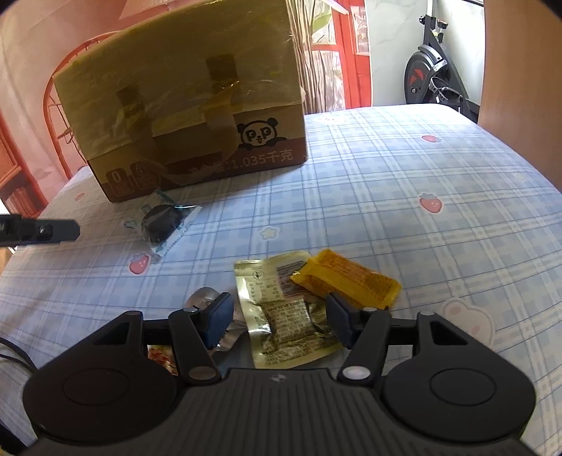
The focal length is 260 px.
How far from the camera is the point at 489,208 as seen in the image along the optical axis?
0.682 feet

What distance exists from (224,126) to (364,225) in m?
0.176

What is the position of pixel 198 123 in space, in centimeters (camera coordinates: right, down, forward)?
(-8.7, -12.1, 26.5)

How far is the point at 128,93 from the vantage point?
0.232m

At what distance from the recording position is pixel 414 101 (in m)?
1.219

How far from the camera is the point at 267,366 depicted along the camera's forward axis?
5.12 inches

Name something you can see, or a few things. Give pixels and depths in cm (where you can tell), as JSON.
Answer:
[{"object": "cream-gold packet", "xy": [285, 309], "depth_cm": 15.2}, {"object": "exercise bike", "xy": [432, 77]}, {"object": "yellow packet", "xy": [346, 279], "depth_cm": 15.2}, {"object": "taped cardboard box", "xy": [186, 116], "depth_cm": 25.9}, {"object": "silver wrapper", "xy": [207, 298]}, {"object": "tablecloth", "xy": [422, 175], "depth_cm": 26.3}]

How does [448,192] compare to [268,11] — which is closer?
[268,11]

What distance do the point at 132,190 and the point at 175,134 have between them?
11.5 centimetres

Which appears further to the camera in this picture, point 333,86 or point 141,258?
point 333,86

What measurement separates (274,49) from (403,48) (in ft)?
5.204

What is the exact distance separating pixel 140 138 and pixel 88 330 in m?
0.223

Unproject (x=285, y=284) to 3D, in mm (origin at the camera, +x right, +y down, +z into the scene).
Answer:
(5, 34, 169)

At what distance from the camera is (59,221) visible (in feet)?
0.507

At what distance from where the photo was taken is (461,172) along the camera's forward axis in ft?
0.843

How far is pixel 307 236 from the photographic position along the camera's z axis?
229mm

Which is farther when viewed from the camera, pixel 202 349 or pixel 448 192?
pixel 448 192

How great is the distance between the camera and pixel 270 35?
0.680 ft
